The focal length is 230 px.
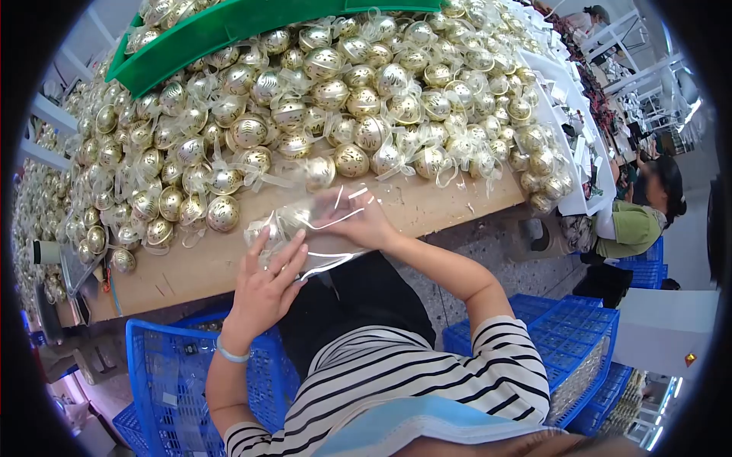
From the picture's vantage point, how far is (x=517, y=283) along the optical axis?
1.311 metres

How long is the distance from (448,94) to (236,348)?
1.734 ft

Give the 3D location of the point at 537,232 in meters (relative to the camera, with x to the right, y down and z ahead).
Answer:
(1.218, 0.016, 1.379)

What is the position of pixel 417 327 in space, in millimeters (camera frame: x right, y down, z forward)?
(121, 242, 541)

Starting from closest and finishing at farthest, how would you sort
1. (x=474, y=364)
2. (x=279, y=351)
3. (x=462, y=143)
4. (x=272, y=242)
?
(x=474, y=364) < (x=272, y=242) < (x=462, y=143) < (x=279, y=351)

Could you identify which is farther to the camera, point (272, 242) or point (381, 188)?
point (381, 188)

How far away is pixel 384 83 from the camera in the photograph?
0.296 meters

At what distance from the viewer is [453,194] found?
42.5 cm

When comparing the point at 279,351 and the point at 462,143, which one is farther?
the point at 279,351

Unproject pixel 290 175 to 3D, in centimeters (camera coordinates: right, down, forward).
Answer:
(-12.9, -9.0, 35.9)

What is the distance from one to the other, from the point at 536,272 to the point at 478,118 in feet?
4.834

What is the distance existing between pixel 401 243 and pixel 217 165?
0.308 meters

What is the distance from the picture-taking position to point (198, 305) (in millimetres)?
954

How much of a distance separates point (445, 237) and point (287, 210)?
109.3 centimetres

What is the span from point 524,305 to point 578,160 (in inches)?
40.62

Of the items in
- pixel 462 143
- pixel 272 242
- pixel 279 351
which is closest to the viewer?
pixel 272 242

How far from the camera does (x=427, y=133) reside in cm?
36.2

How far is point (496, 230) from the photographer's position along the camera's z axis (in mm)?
1285

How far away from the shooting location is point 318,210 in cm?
35.9

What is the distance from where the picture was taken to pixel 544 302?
1037 mm

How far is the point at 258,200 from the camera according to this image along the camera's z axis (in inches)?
14.20

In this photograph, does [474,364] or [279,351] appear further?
[279,351]

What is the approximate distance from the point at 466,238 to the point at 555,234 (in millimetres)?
524
